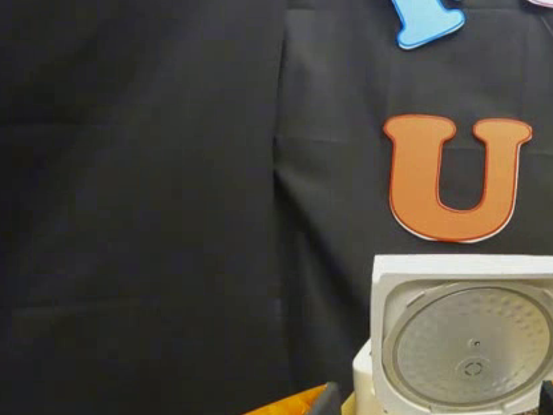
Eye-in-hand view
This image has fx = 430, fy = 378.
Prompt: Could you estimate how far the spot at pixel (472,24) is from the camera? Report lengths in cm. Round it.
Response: about 81 cm

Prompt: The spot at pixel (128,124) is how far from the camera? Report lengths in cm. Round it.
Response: about 73 cm

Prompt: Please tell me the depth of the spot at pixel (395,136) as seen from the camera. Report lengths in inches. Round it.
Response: about 36 in

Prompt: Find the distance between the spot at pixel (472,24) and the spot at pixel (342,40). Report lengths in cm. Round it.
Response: about 31 cm

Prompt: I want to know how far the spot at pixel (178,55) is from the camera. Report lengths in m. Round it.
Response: about 0.78 m

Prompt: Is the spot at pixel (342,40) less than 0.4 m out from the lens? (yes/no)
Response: no

